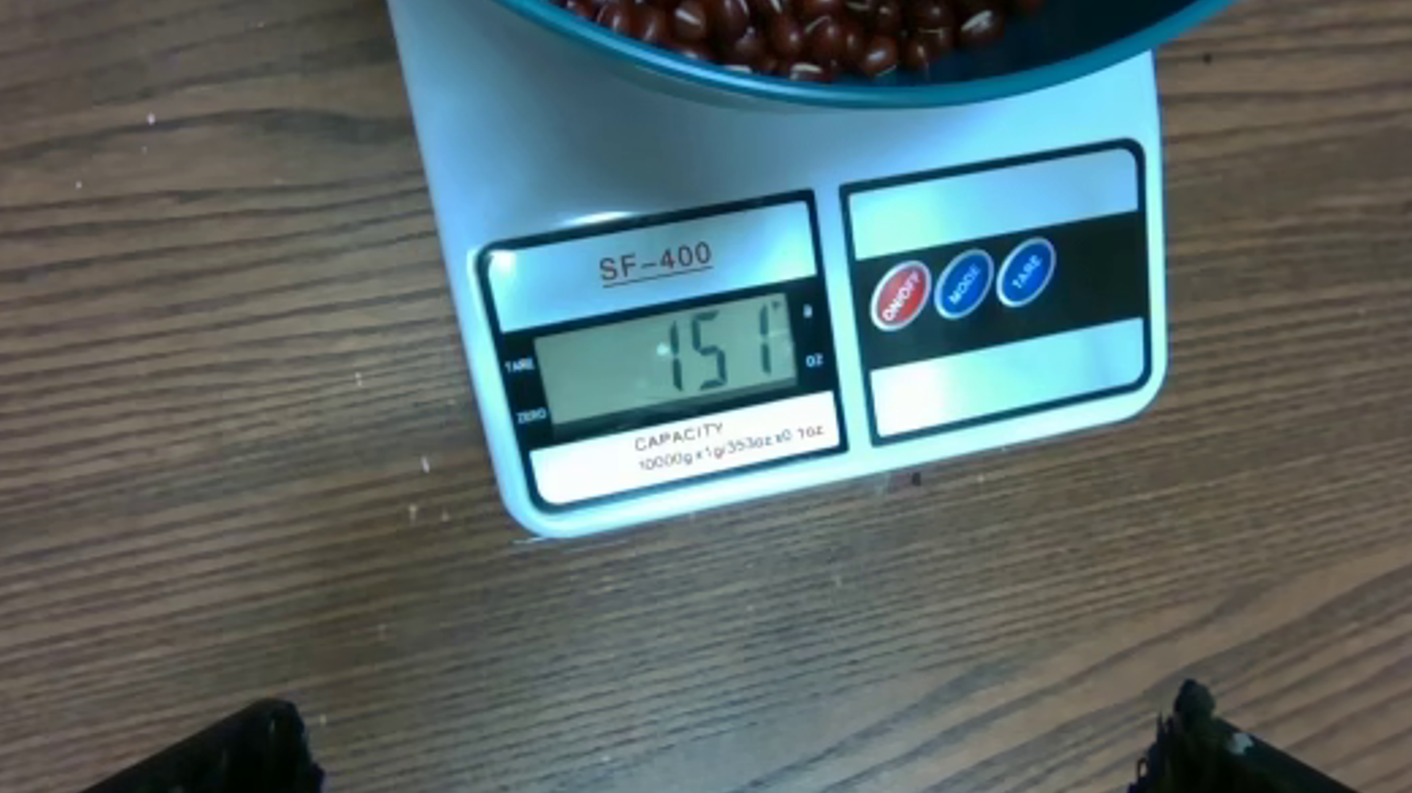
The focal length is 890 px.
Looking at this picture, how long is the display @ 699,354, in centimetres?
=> Roughly 5.2 cm
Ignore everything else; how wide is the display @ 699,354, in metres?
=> Roughly 0.018 m
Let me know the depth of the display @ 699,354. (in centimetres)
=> Roughly 18.4 cm
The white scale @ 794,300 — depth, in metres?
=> Roughly 0.185 m
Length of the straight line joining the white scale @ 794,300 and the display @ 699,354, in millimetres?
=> Roughly 23 mm
